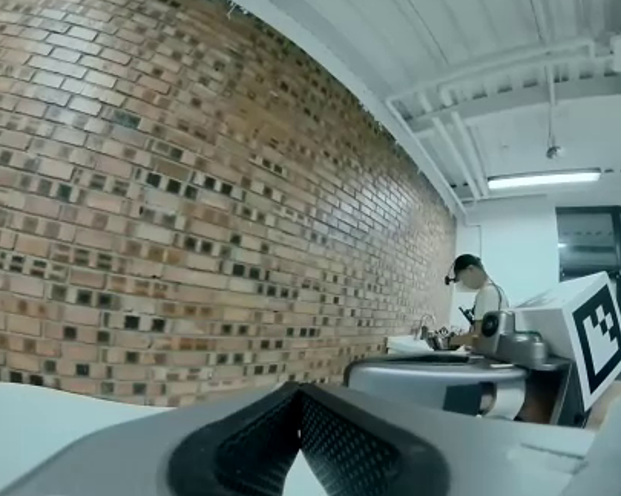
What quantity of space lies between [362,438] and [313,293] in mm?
1096

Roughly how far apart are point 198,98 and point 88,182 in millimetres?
511

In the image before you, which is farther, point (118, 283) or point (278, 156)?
point (278, 156)

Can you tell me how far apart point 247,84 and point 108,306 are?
1.044m

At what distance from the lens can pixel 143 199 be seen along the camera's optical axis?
64.7 centimetres

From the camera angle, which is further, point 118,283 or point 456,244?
point 456,244

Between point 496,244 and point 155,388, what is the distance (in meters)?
3.618

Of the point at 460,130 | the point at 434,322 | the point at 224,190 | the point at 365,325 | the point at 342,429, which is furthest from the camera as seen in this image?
the point at 434,322

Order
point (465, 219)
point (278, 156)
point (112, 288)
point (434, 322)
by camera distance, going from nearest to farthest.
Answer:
point (112, 288), point (278, 156), point (434, 322), point (465, 219)

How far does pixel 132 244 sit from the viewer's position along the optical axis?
61.8 centimetres

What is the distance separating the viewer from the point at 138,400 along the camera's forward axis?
0.568m

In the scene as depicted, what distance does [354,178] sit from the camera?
1413mm

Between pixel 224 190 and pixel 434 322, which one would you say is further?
pixel 434 322

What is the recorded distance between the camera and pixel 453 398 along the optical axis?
0.098m

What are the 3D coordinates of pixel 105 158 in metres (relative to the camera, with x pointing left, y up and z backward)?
(0.635, 0.302, -0.559)

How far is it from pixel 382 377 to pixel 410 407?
0.043m

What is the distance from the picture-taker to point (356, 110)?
1.474m

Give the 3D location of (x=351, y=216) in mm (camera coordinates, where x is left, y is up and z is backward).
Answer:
(-245, 188, -1374)

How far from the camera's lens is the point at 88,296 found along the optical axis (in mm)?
512

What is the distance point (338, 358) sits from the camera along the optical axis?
4.133ft

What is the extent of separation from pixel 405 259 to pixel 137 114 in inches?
75.56

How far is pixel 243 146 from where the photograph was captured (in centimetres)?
90.5

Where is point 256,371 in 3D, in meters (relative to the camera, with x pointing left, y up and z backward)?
(0.228, -0.532, -0.896)
